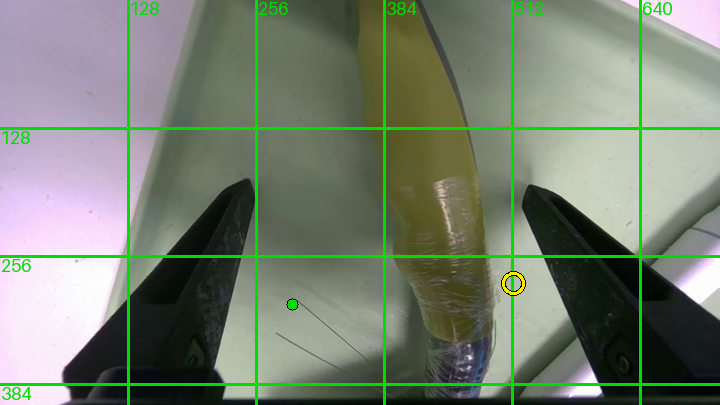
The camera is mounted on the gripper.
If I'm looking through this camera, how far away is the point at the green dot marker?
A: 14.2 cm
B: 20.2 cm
A

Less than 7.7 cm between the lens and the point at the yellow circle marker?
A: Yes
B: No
B

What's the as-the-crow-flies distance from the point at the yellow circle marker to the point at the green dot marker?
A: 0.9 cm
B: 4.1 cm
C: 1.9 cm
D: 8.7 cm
D

